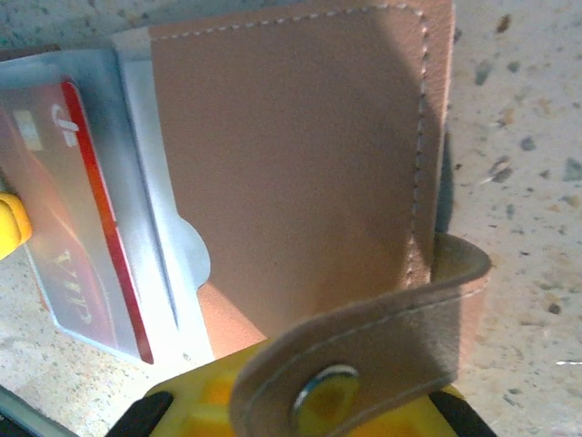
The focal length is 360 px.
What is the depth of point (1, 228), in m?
0.106
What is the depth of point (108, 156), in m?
0.092
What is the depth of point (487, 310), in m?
0.070
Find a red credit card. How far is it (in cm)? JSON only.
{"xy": [49, 164], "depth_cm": 10.5}
